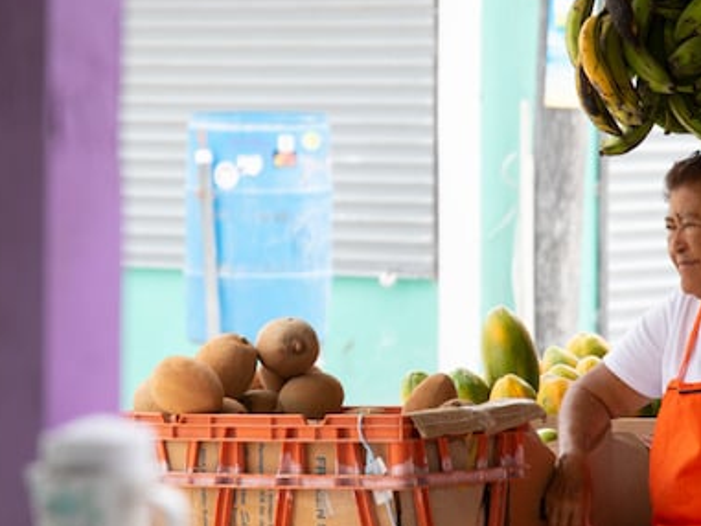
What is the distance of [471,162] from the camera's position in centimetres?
1421

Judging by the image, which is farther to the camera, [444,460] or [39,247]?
[444,460]

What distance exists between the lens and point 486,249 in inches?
560

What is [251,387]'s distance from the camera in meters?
6.15

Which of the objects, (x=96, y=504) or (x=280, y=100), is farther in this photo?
(x=280, y=100)

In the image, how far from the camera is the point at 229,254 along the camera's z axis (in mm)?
14023

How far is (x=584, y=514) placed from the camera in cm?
600

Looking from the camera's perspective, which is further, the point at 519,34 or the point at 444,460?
the point at 519,34

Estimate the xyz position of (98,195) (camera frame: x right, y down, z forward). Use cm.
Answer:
(-28, -7, 289)

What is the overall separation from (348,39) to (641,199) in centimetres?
194

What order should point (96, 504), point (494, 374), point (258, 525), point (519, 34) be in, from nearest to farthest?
point (96, 504) < point (258, 525) < point (494, 374) < point (519, 34)

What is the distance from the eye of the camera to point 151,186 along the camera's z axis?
623 inches

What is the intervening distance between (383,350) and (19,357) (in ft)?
39.7

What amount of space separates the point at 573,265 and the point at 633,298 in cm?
214

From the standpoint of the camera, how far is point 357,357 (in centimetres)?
1491

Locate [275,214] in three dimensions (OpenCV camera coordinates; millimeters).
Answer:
(-405, -262, 13987)

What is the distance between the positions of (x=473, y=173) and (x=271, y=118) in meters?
1.17

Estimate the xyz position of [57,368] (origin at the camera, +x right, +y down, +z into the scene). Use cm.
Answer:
(-31, 11, 280)

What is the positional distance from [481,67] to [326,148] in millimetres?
946

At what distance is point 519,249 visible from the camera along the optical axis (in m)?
14.2

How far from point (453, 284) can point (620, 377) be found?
7965mm

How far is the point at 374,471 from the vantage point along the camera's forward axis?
5.33m

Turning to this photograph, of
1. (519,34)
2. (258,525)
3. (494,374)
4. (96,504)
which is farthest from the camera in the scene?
(519,34)
